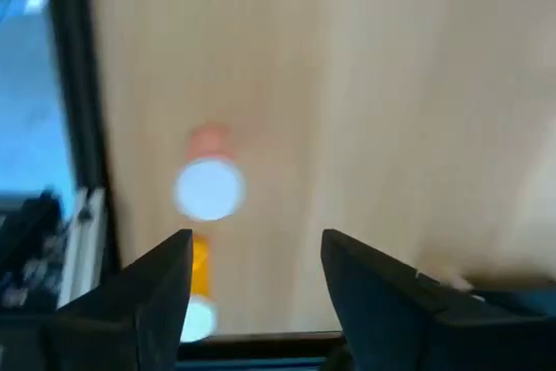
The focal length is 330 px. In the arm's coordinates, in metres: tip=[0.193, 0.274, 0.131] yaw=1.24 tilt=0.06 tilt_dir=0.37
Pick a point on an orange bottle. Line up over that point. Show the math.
Orange bottle: pixel (208, 186)
Spot straight below the gripper: (245, 154)
Offset right in the image ≈ -0.019 m
Offset up in the image ≈ 0.008 m (as if seen from straight overhead; perspective puts the point's pixel below the landing spot)
Image right, in the arm's axes = (cos(yaw), sin(yaw)) = (cos(1.24), sin(1.24)) = (0.325, 0.946)
Image up, in the arm's axes = (-sin(yaw), cos(yaw)) = (-0.946, 0.325)
Move = offset right × image right + offset up × image up = -0.019 × (0.325, 0.946) + 0.008 × (-0.946, 0.325) = (-0.014, -0.015) m
New position = tip + move = (0.193, 0.274) + (-0.014, -0.015) = (0.179, 0.259) m
Length of the move = √((-0.014)² + (-0.015)²) = 0.021 m
Lined up to begin with (within 0.02 m)? 0.021 ≥ 0.02, so no
